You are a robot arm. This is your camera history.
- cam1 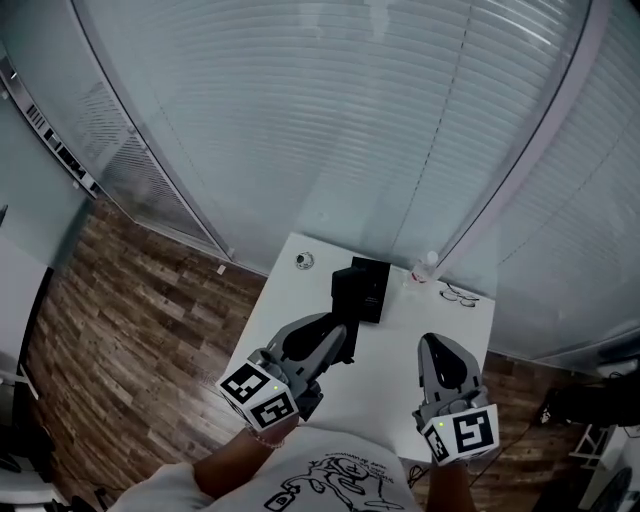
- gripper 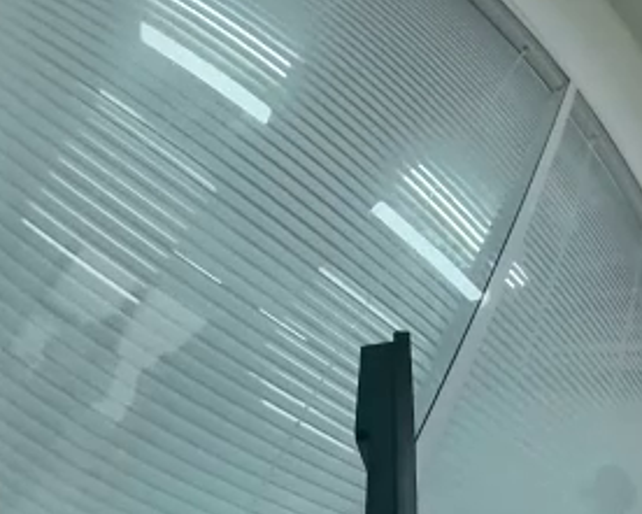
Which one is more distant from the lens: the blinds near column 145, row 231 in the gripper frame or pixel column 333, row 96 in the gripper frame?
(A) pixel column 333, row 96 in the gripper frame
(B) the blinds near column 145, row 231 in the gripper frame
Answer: A
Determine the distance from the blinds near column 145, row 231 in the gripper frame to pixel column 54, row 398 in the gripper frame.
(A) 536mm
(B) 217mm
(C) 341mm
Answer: B
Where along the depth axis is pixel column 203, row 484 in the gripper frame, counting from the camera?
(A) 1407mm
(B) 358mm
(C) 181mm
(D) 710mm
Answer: B
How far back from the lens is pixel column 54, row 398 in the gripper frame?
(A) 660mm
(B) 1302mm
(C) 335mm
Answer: C
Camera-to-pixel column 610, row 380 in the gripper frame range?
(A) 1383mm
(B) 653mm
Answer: B
